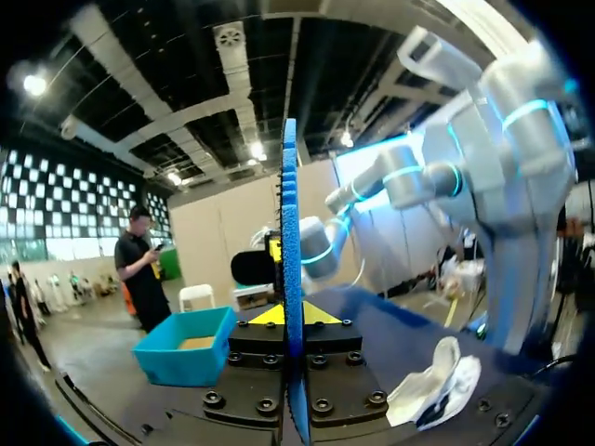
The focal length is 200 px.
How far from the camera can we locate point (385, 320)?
60.1cm

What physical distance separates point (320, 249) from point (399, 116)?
6.426 m

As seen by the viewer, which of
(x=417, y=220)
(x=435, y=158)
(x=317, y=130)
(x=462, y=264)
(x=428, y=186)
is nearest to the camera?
(x=428, y=186)

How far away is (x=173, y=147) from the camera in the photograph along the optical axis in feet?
16.189

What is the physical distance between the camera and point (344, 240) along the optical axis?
0.669 meters

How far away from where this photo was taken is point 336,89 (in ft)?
13.660

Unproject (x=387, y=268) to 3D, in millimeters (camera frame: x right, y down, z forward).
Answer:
(1223, 554, 2396)

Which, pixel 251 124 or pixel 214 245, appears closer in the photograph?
pixel 214 245

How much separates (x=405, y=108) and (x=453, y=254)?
4.985 meters

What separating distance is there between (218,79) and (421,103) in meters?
5.624

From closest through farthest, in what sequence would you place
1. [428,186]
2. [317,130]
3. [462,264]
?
[428,186] < [462,264] < [317,130]

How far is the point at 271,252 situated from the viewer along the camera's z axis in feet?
1.107

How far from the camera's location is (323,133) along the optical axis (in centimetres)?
596.2

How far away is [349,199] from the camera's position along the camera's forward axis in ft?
2.416

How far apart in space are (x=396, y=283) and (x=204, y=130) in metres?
6.039

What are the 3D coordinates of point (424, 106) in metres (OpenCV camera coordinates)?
(3.984, -3.762, 4.249)

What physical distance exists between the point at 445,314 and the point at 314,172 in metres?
2.200

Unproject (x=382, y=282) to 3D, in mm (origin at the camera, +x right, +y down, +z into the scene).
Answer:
(1129, 721, 2318)

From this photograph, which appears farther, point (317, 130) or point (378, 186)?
point (317, 130)

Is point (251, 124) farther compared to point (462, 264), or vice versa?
point (251, 124)

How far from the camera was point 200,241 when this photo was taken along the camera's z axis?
2.492 metres

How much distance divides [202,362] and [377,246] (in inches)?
92.11

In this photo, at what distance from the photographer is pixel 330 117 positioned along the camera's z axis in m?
5.345
